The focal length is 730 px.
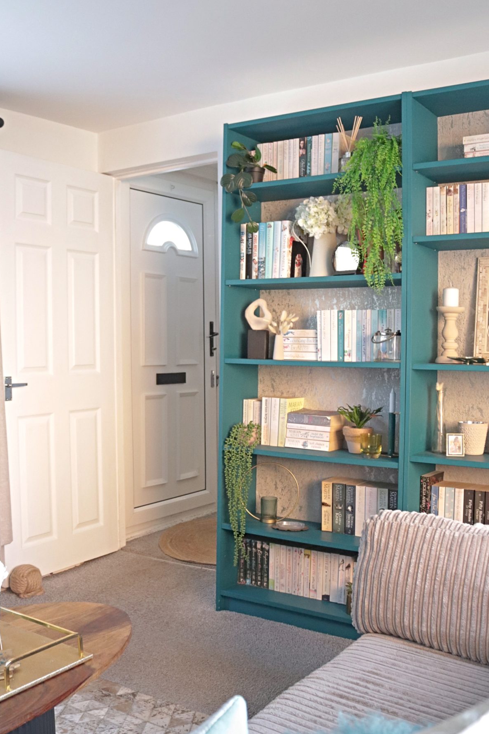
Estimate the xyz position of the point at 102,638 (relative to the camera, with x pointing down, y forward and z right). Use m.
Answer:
(0.75, 2.00, -0.39)

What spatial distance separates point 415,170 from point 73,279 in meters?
2.09

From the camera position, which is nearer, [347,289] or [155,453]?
[347,289]

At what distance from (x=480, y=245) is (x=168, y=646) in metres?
2.14

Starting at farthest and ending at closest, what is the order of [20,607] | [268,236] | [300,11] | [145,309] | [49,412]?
[145,309] > [49,412] > [268,236] > [300,11] > [20,607]

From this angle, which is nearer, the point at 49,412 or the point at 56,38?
the point at 56,38

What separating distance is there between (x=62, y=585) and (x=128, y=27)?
2.73 meters

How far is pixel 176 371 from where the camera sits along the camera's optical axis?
5.18m

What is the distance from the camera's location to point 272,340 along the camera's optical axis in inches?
142

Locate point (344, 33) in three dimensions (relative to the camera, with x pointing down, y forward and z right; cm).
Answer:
(-135, 297, 41)

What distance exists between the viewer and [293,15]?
2815 millimetres

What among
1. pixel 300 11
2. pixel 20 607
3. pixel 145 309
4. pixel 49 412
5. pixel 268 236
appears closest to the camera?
pixel 20 607

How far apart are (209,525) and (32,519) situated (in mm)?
1434

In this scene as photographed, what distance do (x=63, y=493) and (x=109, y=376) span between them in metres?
0.75

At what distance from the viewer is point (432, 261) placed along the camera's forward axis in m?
3.17

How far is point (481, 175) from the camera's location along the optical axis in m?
3.07

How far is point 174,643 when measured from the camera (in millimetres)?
3133

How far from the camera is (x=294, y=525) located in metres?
3.48

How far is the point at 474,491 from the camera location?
9.58ft

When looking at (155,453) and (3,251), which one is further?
(155,453)

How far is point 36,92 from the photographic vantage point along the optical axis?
372 cm

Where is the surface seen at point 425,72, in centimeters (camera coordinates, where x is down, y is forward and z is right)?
(-133, 329, 81)

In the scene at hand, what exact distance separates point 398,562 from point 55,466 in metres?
2.57
